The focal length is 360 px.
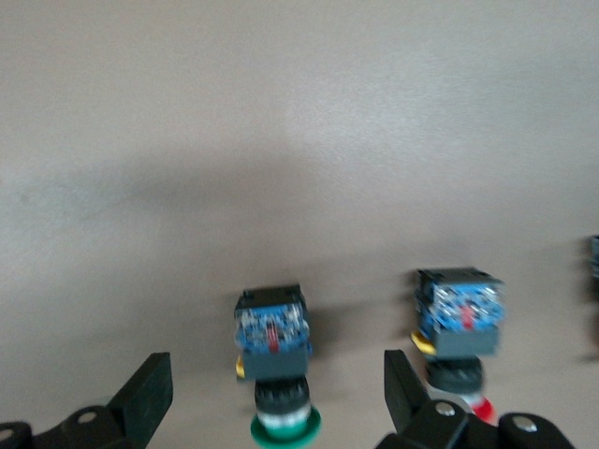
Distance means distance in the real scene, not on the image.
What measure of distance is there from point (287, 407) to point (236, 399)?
0.047 metres

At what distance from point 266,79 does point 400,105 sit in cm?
6.9

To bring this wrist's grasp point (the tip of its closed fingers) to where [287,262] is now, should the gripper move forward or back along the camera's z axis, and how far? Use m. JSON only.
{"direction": "forward", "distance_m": 0.034}

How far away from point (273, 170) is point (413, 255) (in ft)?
0.290

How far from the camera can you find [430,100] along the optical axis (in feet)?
0.601

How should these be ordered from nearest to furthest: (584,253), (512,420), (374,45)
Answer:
(512,420)
(374,45)
(584,253)

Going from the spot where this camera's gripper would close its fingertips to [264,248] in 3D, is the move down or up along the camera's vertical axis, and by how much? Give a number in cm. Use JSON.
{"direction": "up", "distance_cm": 4.8}

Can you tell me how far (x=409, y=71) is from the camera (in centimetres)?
18.1

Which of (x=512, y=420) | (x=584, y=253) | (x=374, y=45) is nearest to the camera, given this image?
(x=512, y=420)

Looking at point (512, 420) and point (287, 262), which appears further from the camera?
point (287, 262)

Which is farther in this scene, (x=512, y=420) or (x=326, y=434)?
(x=326, y=434)

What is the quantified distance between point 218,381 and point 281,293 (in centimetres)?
7.1

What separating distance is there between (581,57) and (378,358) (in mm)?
191

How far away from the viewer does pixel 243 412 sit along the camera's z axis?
8.51 inches

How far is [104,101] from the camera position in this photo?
18.0 cm

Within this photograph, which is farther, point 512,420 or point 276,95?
point 276,95

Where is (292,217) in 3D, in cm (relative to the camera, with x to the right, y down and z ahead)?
(-0.5, -0.5, 19.3)

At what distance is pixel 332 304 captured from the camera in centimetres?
20.3

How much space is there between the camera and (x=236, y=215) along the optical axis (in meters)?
0.193

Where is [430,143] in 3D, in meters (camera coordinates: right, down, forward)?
(0.067, -0.043, 0.187)

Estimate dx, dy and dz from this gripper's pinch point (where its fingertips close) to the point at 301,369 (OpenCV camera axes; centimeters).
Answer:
(1.1, 1.1, 1.5)

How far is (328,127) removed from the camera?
18.5cm

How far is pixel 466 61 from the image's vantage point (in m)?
0.180

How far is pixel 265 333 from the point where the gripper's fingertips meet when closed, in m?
0.015

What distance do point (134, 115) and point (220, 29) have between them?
61 mm

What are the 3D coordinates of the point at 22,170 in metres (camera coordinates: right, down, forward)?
(-0.145, -0.029, 0.186)

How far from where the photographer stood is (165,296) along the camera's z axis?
20.0 cm
